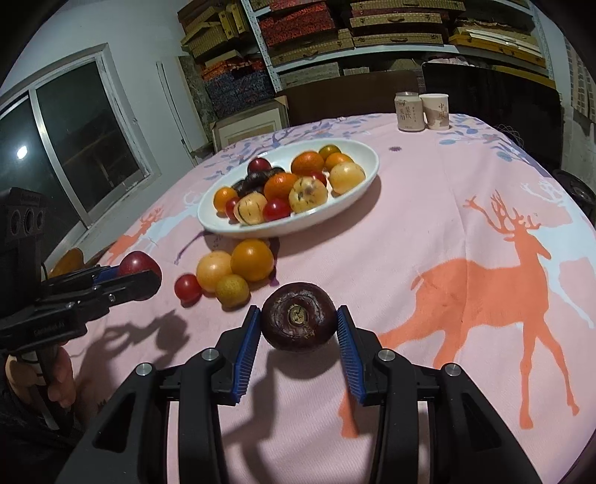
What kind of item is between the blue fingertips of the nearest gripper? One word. fruit
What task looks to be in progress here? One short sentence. Grippers are picking up pieces of fruit, probably to move them to or from the white plate.
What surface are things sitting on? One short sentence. They're on a table covered with a pink cloth that has orange and white deer on it.
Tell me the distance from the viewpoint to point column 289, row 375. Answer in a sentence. Point column 289, row 375 sits about 13.2 cm away.
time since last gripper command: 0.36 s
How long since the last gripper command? 0.36 s
